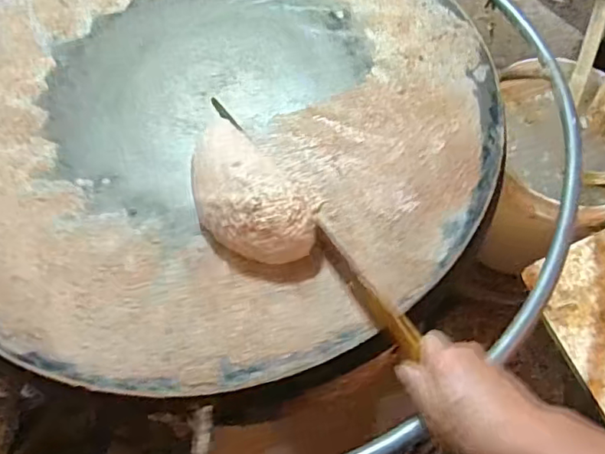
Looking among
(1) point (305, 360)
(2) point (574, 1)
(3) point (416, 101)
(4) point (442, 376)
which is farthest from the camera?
(2) point (574, 1)

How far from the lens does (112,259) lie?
0.58m

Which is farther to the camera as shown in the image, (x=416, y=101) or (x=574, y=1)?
(x=574, y=1)

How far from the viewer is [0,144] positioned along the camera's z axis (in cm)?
64.1

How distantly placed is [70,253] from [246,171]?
185 millimetres

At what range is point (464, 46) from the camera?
2.182 feet

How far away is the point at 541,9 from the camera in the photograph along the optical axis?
970 mm

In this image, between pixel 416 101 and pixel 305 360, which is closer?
pixel 305 360

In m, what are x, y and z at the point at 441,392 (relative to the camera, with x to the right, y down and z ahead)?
(0.109, 0.123, 0.439)

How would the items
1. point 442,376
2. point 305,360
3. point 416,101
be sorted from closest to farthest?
point 442,376 < point 305,360 < point 416,101

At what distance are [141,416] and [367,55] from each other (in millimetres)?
868

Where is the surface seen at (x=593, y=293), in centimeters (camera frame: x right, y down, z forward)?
(39.1, 8.8, 72.5)

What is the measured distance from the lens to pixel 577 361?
27.07 inches

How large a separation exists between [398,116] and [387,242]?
0.15 m

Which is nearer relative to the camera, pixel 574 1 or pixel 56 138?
pixel 56 138

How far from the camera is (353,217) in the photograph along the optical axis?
1.895ft

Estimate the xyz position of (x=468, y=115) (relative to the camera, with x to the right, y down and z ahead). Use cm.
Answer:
(19.2, -12.8, 61.9)

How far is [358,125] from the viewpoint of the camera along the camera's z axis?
62.2 centimetres

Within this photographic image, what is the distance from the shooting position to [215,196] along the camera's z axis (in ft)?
1.77

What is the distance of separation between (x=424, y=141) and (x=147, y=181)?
292 millimetres

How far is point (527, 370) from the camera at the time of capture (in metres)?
1.12

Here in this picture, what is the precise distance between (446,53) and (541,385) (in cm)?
74.6

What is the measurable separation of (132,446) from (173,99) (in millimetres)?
789
